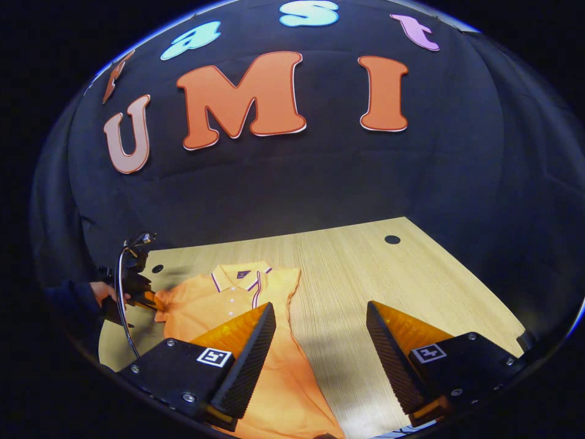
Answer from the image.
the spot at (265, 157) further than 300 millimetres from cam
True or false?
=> True
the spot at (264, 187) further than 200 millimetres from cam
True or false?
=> True
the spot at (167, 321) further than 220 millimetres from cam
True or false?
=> True
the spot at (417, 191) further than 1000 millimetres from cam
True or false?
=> False
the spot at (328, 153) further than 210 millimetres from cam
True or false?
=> True
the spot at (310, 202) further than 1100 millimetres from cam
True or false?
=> False
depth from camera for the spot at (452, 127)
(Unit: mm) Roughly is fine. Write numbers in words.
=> Four hundred twenty-seven millimetres
